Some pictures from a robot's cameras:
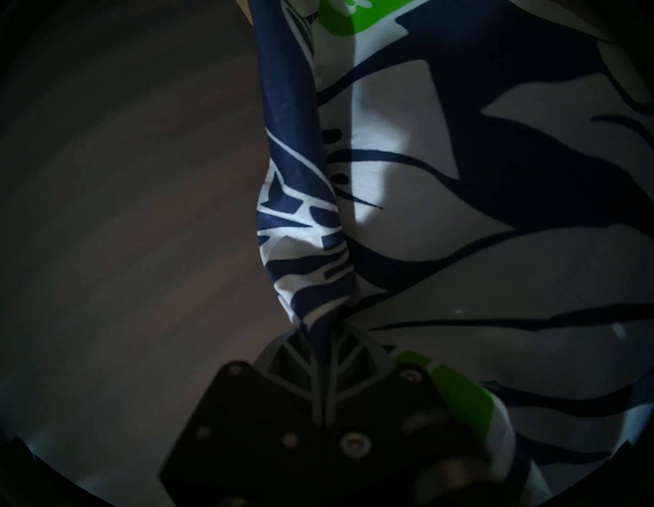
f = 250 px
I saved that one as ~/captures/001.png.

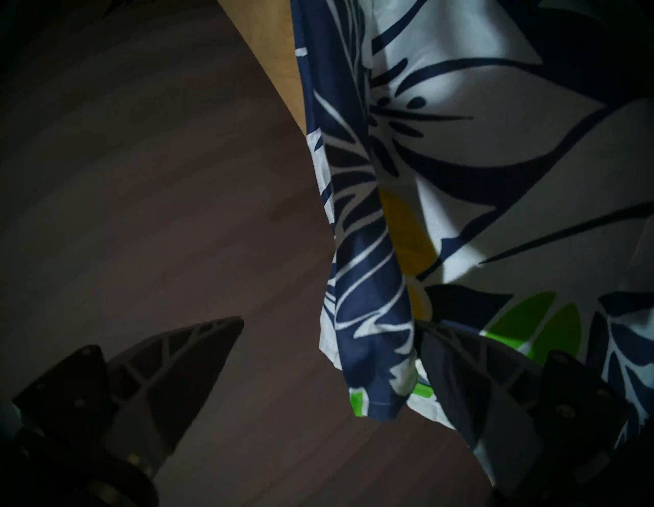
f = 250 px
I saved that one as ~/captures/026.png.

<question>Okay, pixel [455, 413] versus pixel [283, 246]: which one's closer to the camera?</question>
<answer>pixel [455, 413]</answer>
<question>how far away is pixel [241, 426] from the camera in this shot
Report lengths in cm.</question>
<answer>65.1 cm</answer>
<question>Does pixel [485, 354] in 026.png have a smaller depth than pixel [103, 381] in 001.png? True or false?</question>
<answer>true</answer>
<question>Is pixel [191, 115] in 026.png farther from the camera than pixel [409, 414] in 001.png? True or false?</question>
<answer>true</answer>
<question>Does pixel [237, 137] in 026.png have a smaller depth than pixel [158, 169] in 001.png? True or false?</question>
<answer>false</answer>
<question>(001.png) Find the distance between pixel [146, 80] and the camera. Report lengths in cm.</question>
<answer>56.3 cm</answer>
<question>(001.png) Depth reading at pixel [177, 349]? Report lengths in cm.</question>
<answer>67.7 cm</answer>
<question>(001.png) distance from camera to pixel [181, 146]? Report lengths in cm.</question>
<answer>63.6 cm</answer>
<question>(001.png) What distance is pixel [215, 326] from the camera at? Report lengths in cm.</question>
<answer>72.6 cm</answer>
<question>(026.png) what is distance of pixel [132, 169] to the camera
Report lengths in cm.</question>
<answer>58.8 cm</answer>
